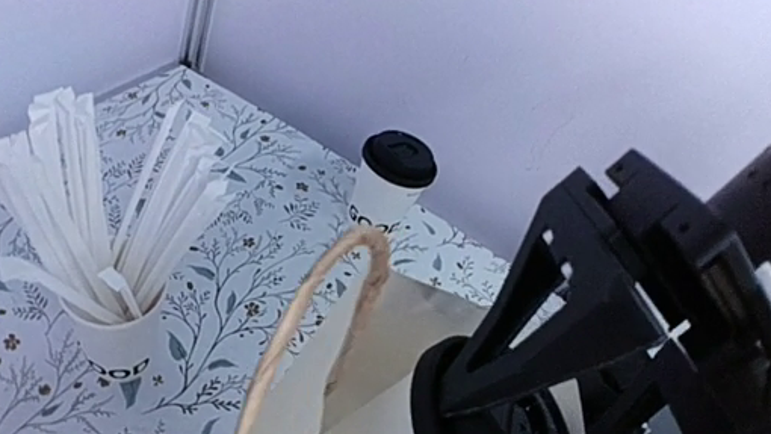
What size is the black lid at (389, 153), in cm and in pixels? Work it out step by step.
True span ≈ 8.8 cm
Edge pixels: (365, 141), (434, 175)
Span in the image = √((434 − 365)² + (175 − 141)²) = 77 px
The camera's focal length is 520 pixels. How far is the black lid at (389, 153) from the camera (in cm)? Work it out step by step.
Depth = focal length × true span ÷ span in the image = 520 × 8.8 ÷ 77 = 59.4 cm
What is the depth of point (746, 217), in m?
0.12
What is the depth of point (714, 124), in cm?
53.4
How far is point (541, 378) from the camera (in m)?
0.14
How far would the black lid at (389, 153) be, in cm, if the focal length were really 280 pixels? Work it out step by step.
Depth = focal length × true span ÷ span in the image = 280 × 8.8 ÷ 77 = 32.0 cm
